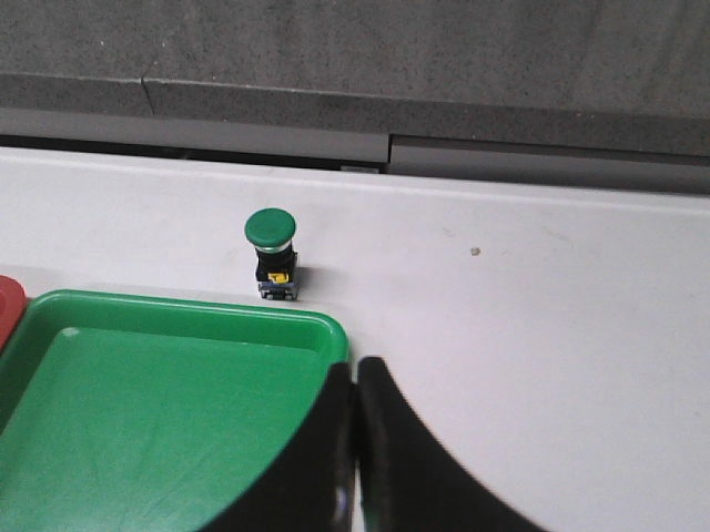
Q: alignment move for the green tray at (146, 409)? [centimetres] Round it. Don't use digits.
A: Fifteen centimetres left and seventeen centimetres down
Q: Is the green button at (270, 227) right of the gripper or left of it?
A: Left
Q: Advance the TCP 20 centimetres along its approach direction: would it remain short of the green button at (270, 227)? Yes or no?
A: Yes
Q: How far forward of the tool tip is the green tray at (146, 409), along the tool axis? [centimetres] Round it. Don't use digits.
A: Twenty-three centimetres
